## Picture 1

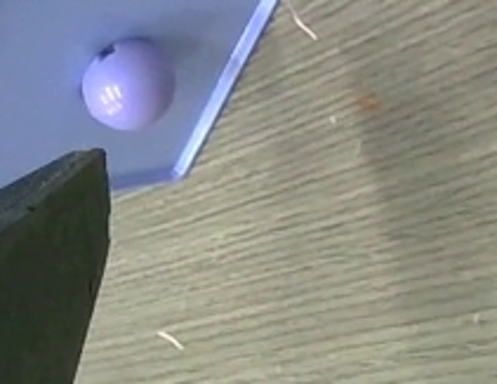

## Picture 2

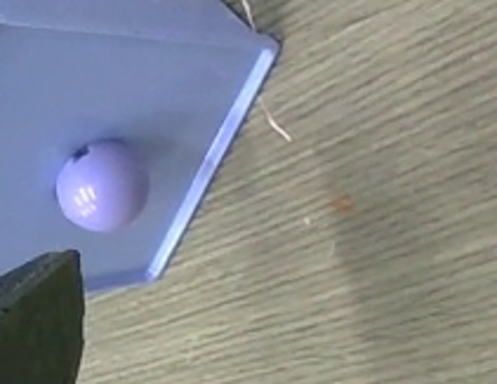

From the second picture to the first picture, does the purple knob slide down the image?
No.

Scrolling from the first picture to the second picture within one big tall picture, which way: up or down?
Up.

